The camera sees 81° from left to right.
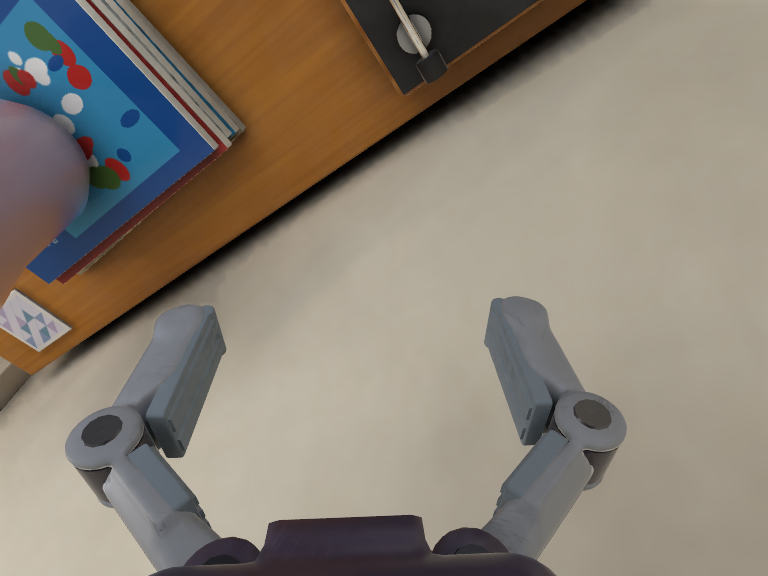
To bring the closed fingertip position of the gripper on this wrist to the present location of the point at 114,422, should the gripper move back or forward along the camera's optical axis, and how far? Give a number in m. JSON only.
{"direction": "back", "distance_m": 0.036}

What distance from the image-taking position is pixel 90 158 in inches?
19.80

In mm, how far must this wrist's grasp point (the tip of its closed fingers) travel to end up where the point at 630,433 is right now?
117

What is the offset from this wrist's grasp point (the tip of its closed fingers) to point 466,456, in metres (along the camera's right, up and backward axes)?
(0.044, -0.066, -0.079)

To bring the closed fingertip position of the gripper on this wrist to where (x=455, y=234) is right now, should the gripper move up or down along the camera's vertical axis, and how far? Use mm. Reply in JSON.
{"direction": "up", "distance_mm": 49}

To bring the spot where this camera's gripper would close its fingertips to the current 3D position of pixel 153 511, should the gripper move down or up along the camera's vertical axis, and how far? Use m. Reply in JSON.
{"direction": "down", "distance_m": 0.027}

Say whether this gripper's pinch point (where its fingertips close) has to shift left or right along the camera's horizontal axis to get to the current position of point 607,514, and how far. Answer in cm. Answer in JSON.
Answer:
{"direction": "right", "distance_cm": 8.3}

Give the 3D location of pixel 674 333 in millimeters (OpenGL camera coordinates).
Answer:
(117, -18, -182)

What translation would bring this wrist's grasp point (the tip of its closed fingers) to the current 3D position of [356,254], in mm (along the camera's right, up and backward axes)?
(-18, 40, -295)

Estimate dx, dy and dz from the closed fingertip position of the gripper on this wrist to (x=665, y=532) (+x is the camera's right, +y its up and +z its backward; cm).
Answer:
(9.5, -6.7, -2.0)

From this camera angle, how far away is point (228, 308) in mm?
518

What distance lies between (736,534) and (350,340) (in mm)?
230

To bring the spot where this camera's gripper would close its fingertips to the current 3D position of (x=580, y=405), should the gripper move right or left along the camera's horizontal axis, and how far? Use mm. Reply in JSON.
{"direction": "right", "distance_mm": 45}

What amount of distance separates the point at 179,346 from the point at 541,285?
0.196m

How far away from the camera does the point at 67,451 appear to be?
8.0 centimetres

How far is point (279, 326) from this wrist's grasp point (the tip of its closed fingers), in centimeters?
29.9

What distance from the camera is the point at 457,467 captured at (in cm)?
19.8

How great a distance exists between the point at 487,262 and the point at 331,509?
0.169 m

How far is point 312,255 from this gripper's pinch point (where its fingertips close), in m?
0.367

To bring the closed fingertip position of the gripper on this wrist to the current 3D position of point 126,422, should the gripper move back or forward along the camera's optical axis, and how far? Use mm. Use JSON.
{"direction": "back", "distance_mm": 35}
